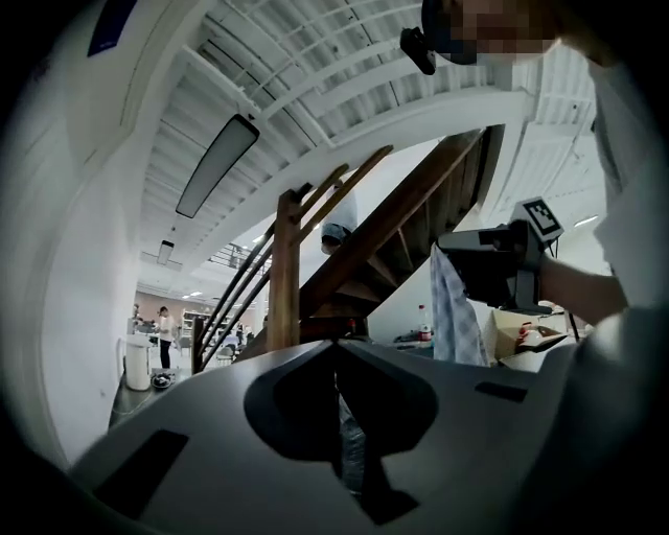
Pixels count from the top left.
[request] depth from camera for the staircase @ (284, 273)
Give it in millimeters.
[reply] 1006
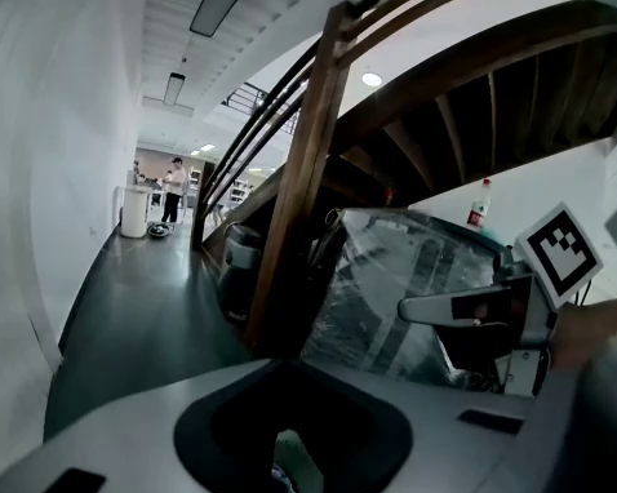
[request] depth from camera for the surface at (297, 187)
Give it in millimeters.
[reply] 973
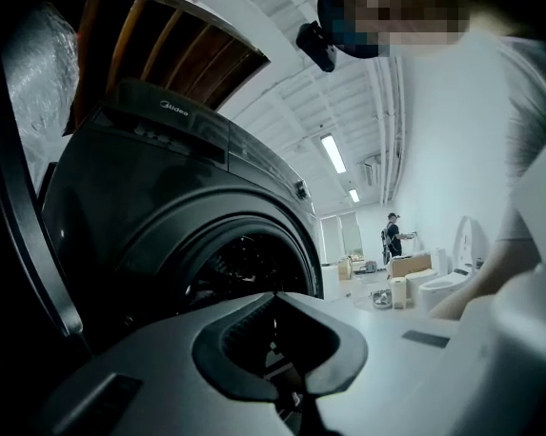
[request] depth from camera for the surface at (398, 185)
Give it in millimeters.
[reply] 3300
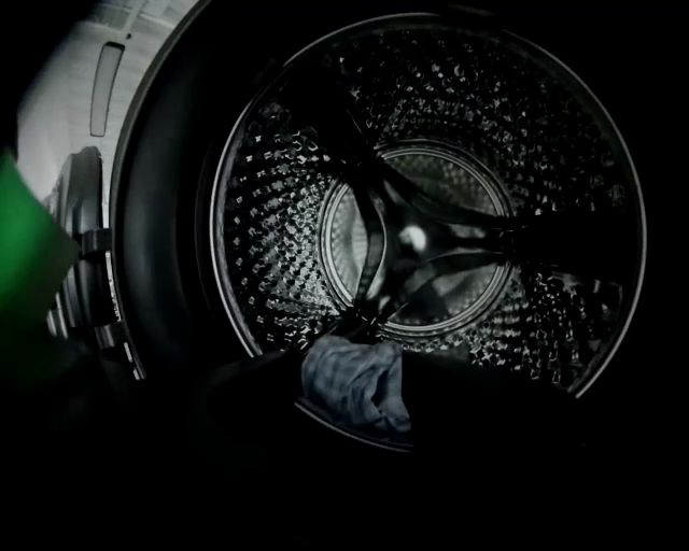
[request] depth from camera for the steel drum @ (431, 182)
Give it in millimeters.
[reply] 365
